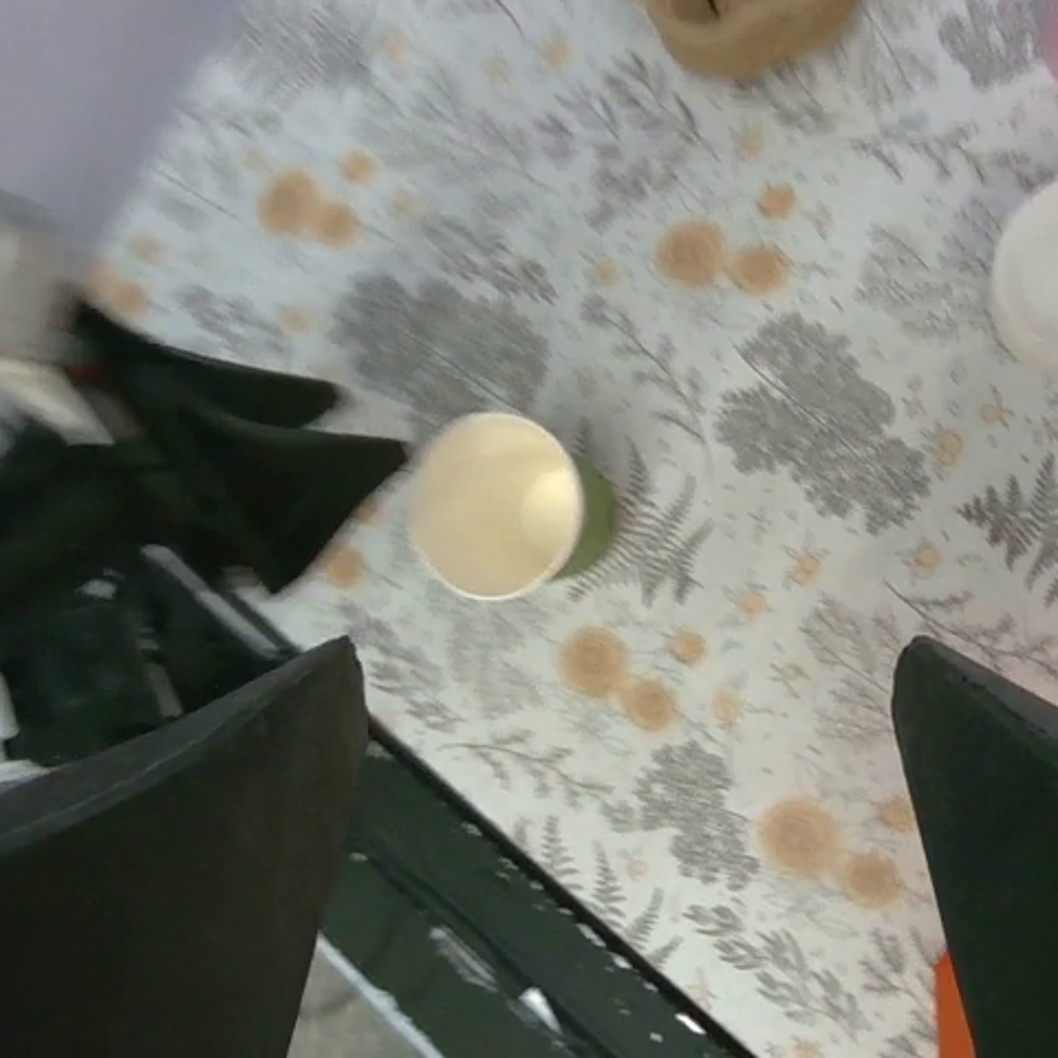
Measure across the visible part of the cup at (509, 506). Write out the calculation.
Actual span ≈ 8.6 cm
Edge pixels: (448, 583), (560, 444)
Span in pixels = sqrt((560 - 448)^2 + (583 - 444)^2) = 179 px
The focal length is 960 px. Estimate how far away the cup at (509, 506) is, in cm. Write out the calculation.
Distance from the camera = focal length * actual span / span in pixels = 960 * 8.6 / 179 = 46.1 cm
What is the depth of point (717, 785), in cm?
52.3
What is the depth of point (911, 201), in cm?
50.6
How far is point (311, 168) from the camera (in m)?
0.621
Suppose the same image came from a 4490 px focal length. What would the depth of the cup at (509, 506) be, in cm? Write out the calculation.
Distance from the camera = focal length * actual span / span in pixels = 4490 * 8.6 / 179 = 215.7 cm
